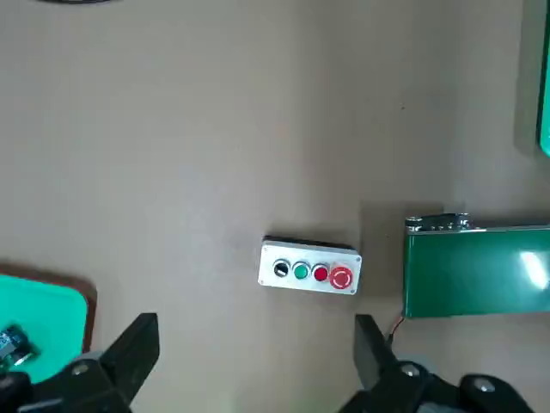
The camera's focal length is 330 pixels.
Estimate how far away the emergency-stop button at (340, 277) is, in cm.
56.0
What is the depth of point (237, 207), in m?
0.612
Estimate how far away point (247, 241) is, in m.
0.623
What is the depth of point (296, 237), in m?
0.624
